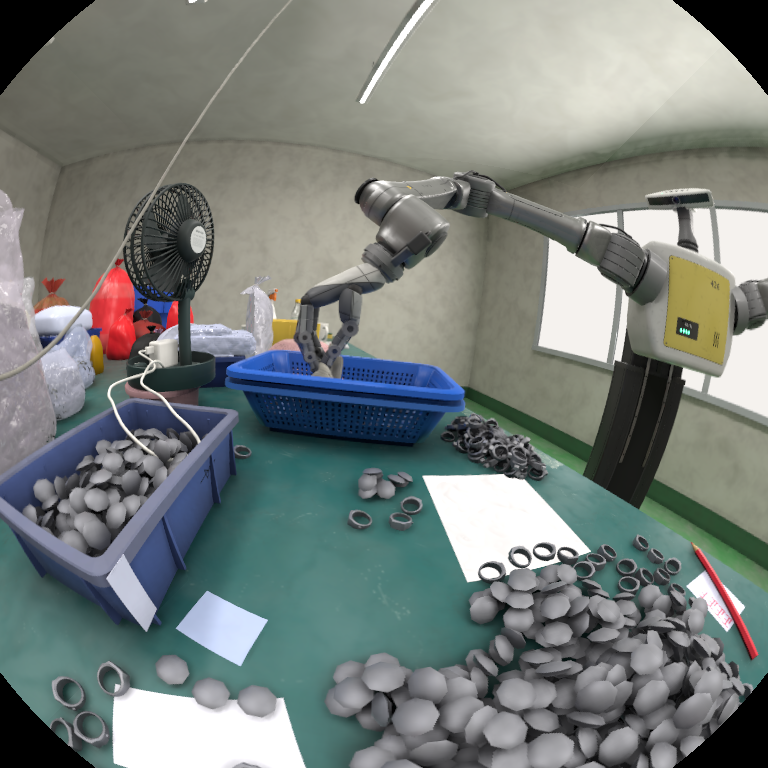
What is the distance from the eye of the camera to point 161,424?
0.803ft

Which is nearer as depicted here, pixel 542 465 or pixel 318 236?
pixel 542 465

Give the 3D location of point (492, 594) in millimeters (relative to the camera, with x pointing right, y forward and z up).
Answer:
(69, 141, -134)

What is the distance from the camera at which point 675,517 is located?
1.10 metres

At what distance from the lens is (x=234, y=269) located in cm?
235.6

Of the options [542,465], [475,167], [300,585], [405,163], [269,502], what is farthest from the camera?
[405,163]

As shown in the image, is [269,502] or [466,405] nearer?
[269,502]

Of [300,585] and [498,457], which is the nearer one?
[300,585]

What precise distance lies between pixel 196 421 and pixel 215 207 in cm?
292.0

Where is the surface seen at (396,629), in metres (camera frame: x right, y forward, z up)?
(0.007, 0.130, -0.147)

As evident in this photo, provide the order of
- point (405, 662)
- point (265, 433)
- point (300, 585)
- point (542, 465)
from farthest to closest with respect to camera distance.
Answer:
point (265, 433) > point (542, 465) > point (300, 585) > point (405, 662)

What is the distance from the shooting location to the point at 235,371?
311mm

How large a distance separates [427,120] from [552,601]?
284.2cm

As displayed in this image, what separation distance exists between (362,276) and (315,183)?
9.294 feet

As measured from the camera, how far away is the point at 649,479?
605 mm

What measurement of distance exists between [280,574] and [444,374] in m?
0.34

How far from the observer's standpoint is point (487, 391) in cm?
329.5

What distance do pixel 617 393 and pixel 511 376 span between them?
7.788 ft

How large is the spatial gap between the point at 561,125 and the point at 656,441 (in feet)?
7.70

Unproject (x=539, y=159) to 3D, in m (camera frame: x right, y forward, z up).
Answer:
(1.477, 1.880, 2.132)

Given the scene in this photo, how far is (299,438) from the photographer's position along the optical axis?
0.37 m

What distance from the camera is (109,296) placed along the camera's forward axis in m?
0.67

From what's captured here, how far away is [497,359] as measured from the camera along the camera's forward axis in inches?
123.47
